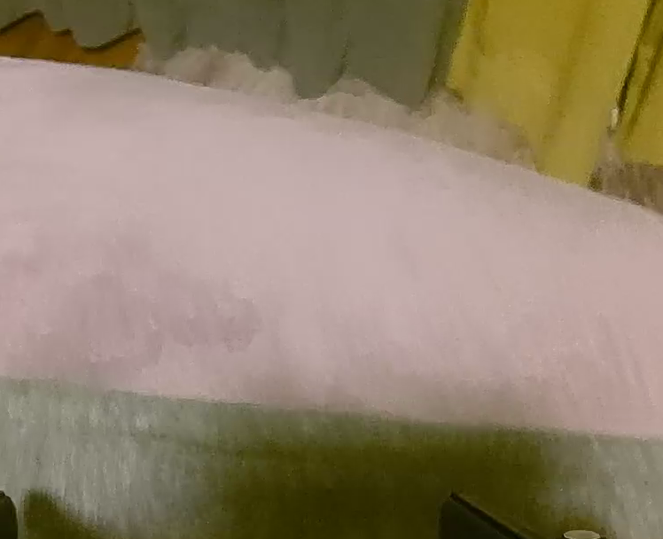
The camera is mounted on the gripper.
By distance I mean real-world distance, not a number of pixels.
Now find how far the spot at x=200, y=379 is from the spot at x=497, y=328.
~11.3 cm
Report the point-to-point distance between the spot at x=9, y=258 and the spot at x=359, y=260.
~14.5 cm
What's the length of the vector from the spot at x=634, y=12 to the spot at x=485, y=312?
~70.7 cm
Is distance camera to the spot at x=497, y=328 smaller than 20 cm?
no
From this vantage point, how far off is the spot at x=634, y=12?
~75.7 cm
